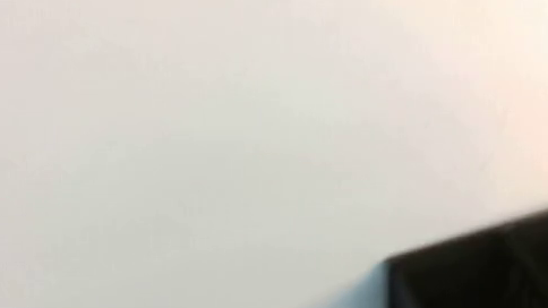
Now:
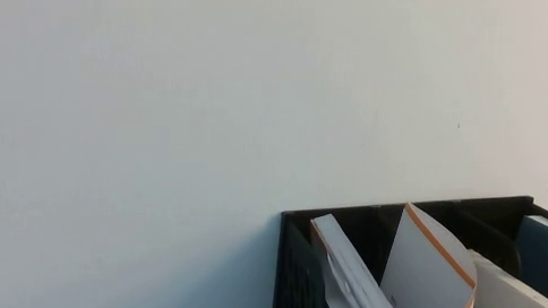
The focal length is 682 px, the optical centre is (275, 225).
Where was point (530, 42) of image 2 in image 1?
out of view
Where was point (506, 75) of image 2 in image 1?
out of view
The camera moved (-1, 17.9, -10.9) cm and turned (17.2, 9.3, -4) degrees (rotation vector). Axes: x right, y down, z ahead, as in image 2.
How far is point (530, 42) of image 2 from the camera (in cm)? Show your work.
In image 1: out of view, so can't triangulate
Estimated depth ≈ 62.4 cm
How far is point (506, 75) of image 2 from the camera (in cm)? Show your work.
In image 1: out of view, so can't triangulate
Estimated depth ≈ 62.6 cm
